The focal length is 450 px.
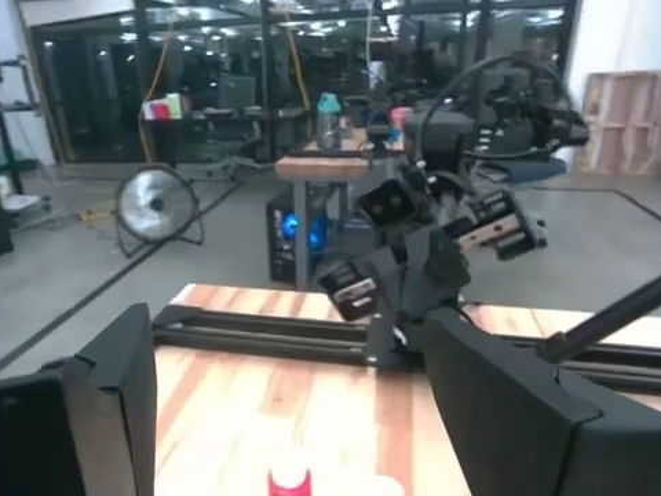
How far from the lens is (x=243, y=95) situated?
401.3 centimetres

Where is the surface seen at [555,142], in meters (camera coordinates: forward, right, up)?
(1.663, 0.805, 0.379)

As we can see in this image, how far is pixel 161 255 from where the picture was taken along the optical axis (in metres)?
3.072

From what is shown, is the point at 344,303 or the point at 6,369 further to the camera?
the point at 6,369

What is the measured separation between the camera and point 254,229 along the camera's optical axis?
3.506 metres

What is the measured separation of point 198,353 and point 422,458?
323 millimetres

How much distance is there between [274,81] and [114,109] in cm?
177.7

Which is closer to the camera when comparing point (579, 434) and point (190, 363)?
point (579, 434)

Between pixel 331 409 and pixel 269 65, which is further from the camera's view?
pixel 269 65

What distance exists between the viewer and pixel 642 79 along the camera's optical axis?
404.6 centimetres

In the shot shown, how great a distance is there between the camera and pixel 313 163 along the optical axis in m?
1.775

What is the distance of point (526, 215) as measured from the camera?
0.349 meters

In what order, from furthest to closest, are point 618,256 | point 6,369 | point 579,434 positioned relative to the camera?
1. point 618,256
2. point 6,369
3. point 579,434

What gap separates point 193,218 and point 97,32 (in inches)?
101.63

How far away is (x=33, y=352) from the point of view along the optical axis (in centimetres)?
201.2

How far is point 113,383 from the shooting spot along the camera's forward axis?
60mm

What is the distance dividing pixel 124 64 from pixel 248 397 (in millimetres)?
4748

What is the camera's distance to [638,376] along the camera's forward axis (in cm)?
53.8

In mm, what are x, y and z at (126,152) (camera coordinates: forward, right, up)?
(4691, -2222, 1040)

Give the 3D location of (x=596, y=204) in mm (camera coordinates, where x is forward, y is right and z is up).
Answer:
(3799, 2169, 354)

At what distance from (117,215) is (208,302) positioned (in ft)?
8.640

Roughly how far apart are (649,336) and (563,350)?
0.612 feet

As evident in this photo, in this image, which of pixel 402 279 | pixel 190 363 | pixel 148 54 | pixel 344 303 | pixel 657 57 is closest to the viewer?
pixel 402 279
